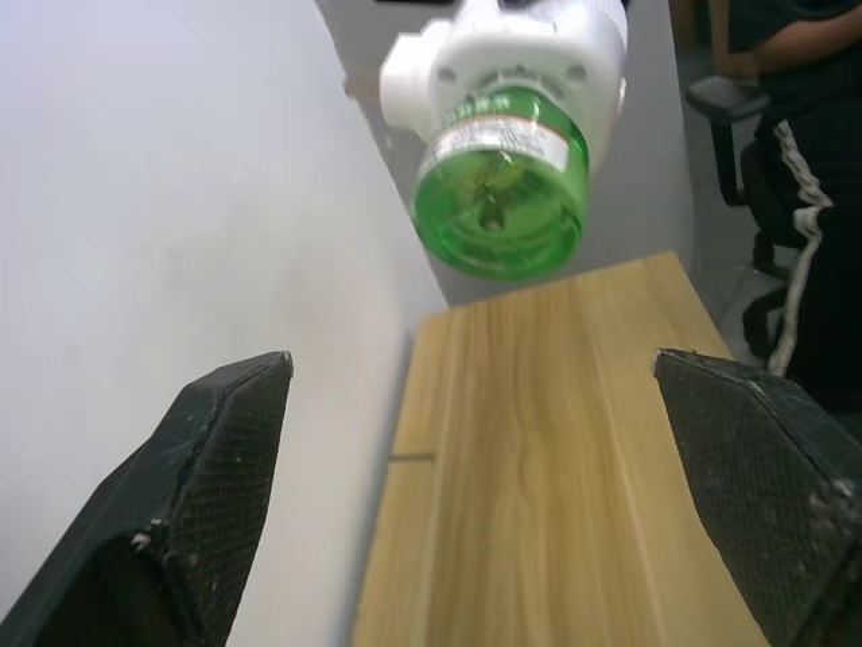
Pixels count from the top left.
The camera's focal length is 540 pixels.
1. From this photo, how wide is the green liquid bottle seen at (x=504, y=171)?
40 mm
